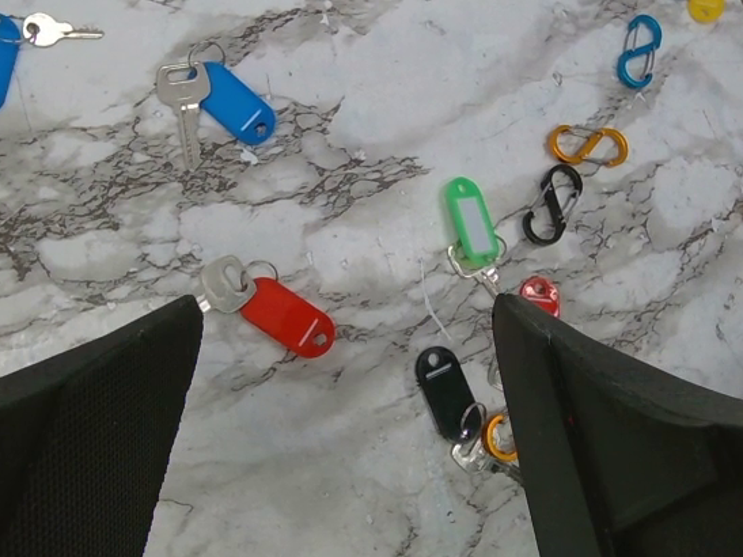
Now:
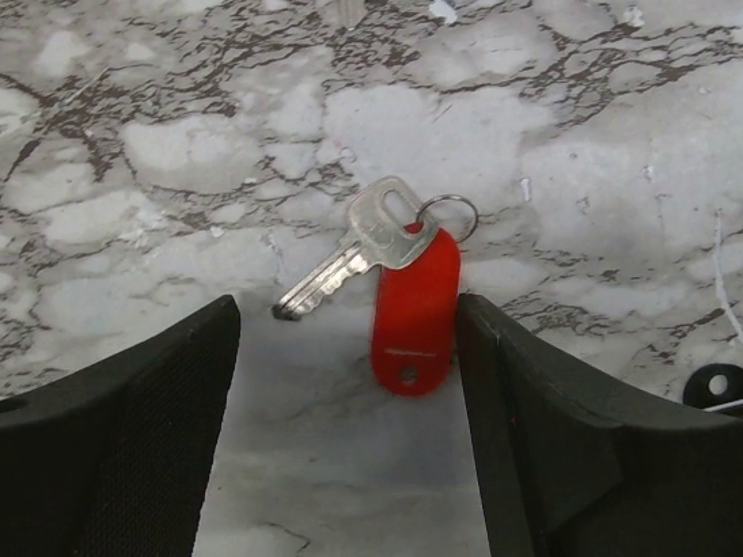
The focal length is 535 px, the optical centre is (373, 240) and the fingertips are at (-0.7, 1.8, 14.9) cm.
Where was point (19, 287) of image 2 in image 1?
out of view
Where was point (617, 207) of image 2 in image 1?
[364, 263]
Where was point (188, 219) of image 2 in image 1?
[90, 299]
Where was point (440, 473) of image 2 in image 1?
[275, 443]
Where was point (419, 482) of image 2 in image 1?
[262, 451]
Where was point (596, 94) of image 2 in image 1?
[344, 199]
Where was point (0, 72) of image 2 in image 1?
out of view
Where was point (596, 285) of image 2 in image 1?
[358, 311]
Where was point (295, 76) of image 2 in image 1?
[158, 202]
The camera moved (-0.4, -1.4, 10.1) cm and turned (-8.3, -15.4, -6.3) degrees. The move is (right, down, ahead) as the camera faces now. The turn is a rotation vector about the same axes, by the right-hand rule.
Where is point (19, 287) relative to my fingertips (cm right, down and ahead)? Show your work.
Match in image 1: out of view, so can't triangulate
Depth by eye: about 15.4 cm
Right of the camera = (x - centre x) * depth / focal length = (19 - 373) * 15.4 / 535 = -10.2 cm
Down from the camera = (y - centre y) * depth / focal length = (287 - 240) * 15.4 / 535 = 1.4 cm
Offset = (right, down, depth) - fingertips = (-10.2, 1.4, 15.4) - (-0.7, 1.8, 14.9) = (-9.5, -0.4, 0.5) cm
Between the fingers? no
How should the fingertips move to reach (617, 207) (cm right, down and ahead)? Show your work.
Match in image 1: (364, 263)
Lens distortion: small
With the camera's turn undone = (364, 263) rotated by (8.3, 15.4, 6.3) degrees = (513, 191)
Disparity in x = 513 - 617 = -104 px
Pixels from centre = 513 - 373 = 140 px
Depth = (focal length * move right - pixels from centre * move ahead) / disparity = (535 * (-0.4) - 140 * 10.1) / (-104) = (-214 - 1414) / (-104) = -1628 / (-104) = 15.7 cm
Right of the camera = (x - centre x) * depth / focal length = (617 - 373) * 15.7 / 535 = 7.2 cm
Down from the camera = (y - centre y) * depth / focal length = (207 - 240) * 15.7 / 535 = -1.0 cm
Offset = (right, down, depth) - fingertips = (7.2, -1.0, 15.7) - (-0.7, 1.8, 14.9) = (7.9, -2.8, 0.8) cm
Between the fingers? no
